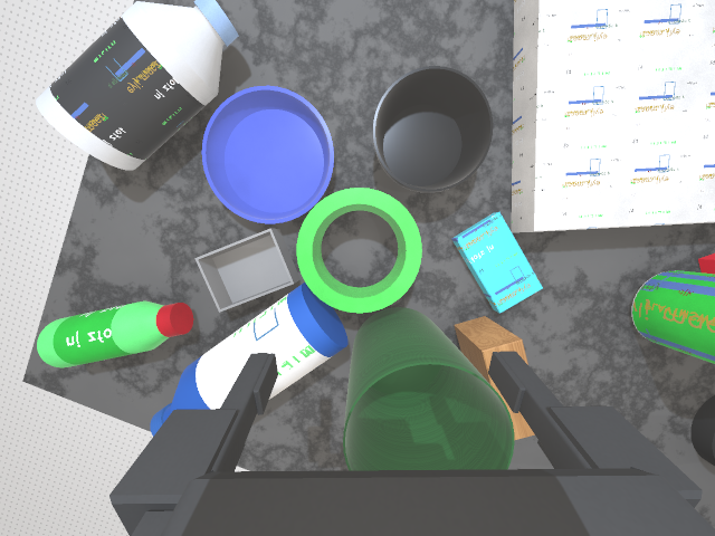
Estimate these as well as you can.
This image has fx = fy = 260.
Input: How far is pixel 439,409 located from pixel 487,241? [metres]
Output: about 0.16m
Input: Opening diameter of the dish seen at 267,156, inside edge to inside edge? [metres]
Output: about 0.11m
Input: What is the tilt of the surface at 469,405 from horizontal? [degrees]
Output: about 90 deg
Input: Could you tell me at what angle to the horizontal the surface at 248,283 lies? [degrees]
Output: about 0 deg
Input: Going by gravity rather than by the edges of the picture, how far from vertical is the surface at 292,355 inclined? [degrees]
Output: about 78 deg
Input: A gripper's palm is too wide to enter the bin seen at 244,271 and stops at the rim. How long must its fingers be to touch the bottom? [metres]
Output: about 0.02m
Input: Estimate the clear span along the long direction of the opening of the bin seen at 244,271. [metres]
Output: about 0.07m
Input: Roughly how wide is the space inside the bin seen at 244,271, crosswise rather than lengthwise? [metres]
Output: about 0.05m
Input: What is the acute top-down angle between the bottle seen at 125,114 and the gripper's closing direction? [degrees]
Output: about 38 deg
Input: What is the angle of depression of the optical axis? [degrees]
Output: about 84 deg
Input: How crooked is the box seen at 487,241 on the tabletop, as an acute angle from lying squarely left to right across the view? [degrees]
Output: about 58 deg
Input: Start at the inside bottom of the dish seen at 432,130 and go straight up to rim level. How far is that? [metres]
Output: about 0.04m
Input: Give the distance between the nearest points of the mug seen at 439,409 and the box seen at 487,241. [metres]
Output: about 0.06m
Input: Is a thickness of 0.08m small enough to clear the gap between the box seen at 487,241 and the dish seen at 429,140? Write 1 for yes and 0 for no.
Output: 0
